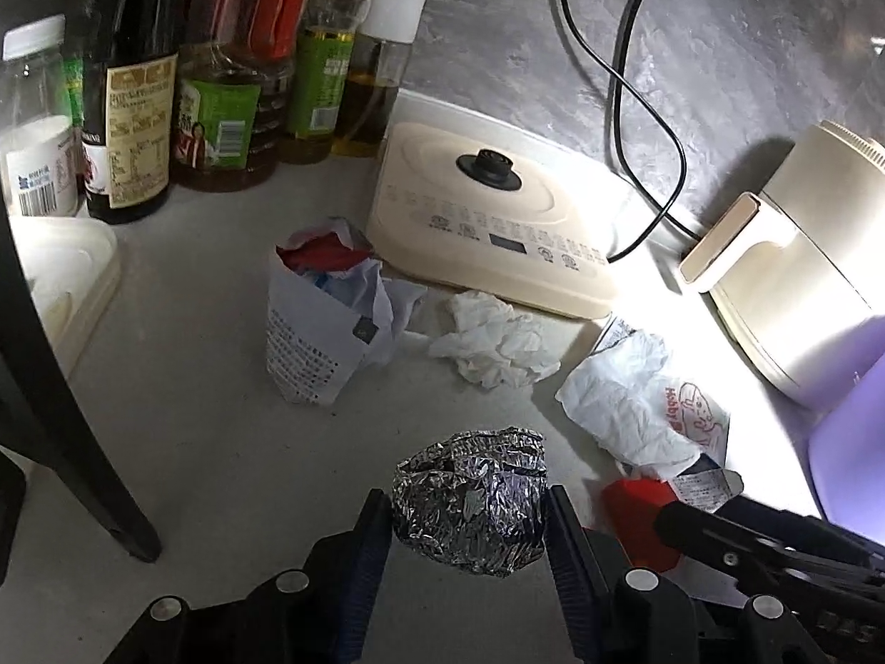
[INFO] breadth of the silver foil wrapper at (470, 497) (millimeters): 38
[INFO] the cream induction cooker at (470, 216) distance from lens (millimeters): 266
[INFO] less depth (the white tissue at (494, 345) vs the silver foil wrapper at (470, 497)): silver foil wrapper
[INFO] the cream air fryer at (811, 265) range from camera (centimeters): 29
